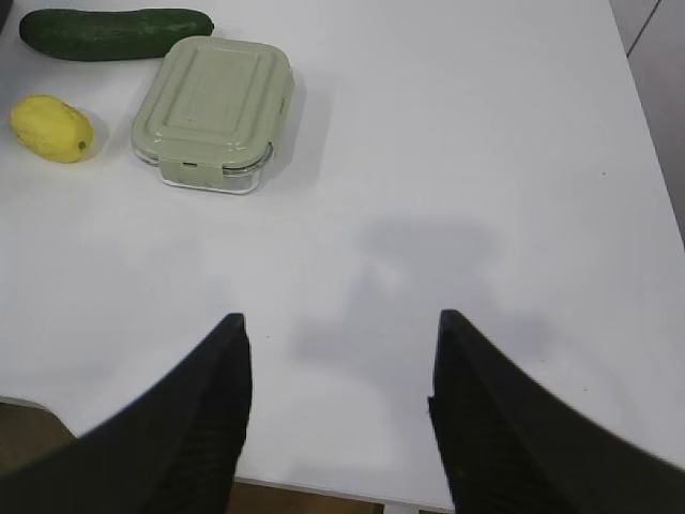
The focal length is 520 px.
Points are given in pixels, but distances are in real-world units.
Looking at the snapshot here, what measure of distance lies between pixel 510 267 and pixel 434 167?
112 mm

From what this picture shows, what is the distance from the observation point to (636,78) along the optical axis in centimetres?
74.4

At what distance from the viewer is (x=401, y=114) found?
0.496m

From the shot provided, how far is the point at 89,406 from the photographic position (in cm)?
32.9

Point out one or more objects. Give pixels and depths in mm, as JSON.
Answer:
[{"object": "lunch box", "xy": [215, 111], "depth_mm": 399}]

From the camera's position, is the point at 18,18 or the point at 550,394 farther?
the point at 18,18

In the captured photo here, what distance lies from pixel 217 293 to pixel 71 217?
135 mm

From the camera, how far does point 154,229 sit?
1.332 feet

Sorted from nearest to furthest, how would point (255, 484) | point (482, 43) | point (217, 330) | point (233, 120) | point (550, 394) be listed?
point (550, 394) → point (217, 330) → point (255, 484) → point (233, 120) → point (482, 43)

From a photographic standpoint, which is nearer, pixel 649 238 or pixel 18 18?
pixel 649 238

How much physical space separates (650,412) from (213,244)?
0.325 metres

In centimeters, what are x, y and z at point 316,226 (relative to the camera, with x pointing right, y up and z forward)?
(-2.3, 0.9, 41.7)

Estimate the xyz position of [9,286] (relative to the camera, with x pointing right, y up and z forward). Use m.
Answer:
(-0.235, -0.035, 0.371)

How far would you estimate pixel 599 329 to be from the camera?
0.381m

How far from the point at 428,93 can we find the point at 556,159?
0.442ft

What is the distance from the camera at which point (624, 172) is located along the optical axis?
18.50 inches

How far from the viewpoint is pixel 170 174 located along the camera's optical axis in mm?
391

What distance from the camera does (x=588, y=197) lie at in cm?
45.1
